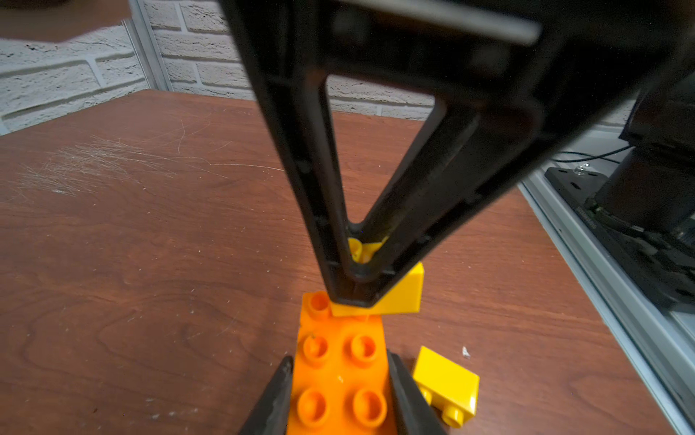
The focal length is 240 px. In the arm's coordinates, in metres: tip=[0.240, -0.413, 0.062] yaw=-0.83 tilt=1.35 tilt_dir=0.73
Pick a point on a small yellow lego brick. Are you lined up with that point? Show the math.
Small yellow lego brick: at (447, 384)
Spot straight below the gripper: (342, 362)
Gap right in the image ≈ 0.054 m
Gap up in the image ≈ 0.006 m (measured in the arm's xy plane; from this camera angle, the point appears below the landing spot)
Image right, in the arm's axes = (cos(yaw), sin(yaw)) = (cos(-0.83), sin(-0.83)) = (0.675, -0.738)
Image up, in the arm's axes = (-sin(yaw), cos(yaw)) = (0.738, 0.675)
Move = gap right · image right + gap up · image up = 0.054 · (0.675, -0.738) + 0.006 · (0.738, 0.675) = (0.041, -0.036) m
Goal = tip + move = (0.240, -0.413) + (0.041, -0.036) = (0.281, -0.449) m
Distance to move = √(0.041² + (-0.036)²) = 0.055 m
Lined up (within 0.02 m)? 0.055 ≥ 0.02, so no
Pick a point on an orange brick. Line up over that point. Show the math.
Orange brick: at (341, 387)
Spot straight below the gripper: (342, 362)
Gap right in the image ≈ 0.000 m
Gap up in the image ≈ -0.011 m
Image right, in the arm's axes = (cos(yaw), sin(yaw)) = (cos(-0.83), sin(-0.83)) = (0.675, -0.738)
Image up, in the arm's axes = (-sin(yaw), cos(yaw)) = (0.738, 0.675)
Move = gap right · image right + gap up · image up = 0.000 · (0.675, -0.738) + (-0.011) · (0.738, 0.675) = (-0.008, -0.007) m
Goal = tip + move = (0.240, -0.413) + (-0.008, -0.007) = (0.232, -0.420) m
Distance to move = √((-0.008)² + (-0.007)²) = 0.011 m
Lined up to begin with (within 0.02 m)? 0.011 < 0.02, so yes
